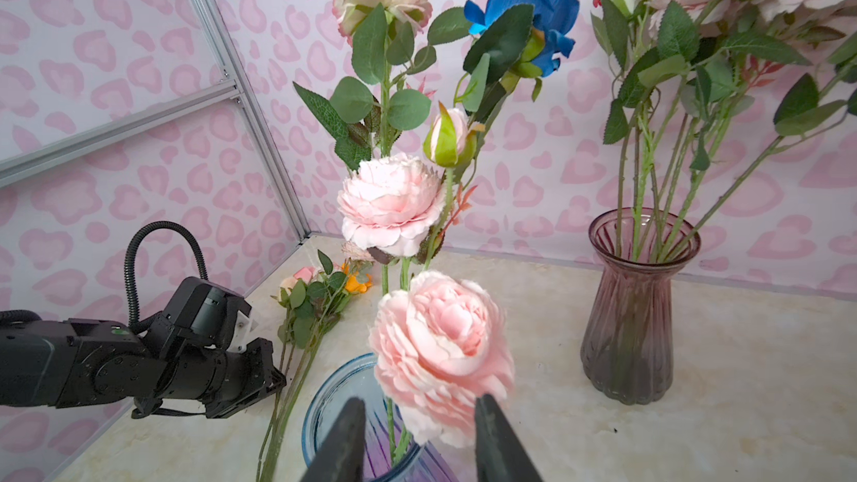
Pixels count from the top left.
<question>If the robot exchanged the positions of the pink rose @ (x=435, y=335) and the vase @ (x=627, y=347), would the vase appear on the left or right of the pink rose @ (x=435, y=335)?
A. right
B. left</question>
<answer>B</answer>
<question>Would pushing the vase toward the gripper mean moving it leftward in the camera's view?
A. yes
B. no</question>
<answer>A</answer>
<question>Suppose you list the objects from nearest to farthest relative to the camera. Is the pink rose @ (x=435, y=335) listed earlier than the vase?
A. yes
B. no</question>
<answer>A</answer>
<question>Someone says the pink rose @ (x=435, y=335) is nearer to the camera than the vase. Are they right?
A. yes
B. no</question>
<answer>A</answer>
